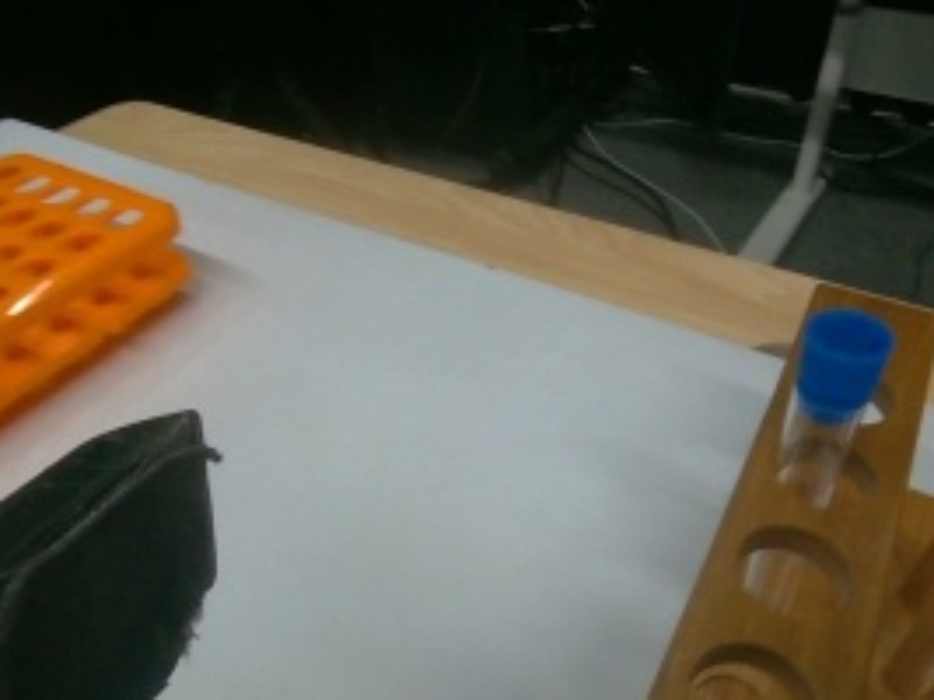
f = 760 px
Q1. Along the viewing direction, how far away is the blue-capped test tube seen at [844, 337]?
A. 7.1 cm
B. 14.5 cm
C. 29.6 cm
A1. B.

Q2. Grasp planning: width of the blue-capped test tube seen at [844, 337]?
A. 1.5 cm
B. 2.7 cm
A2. A.

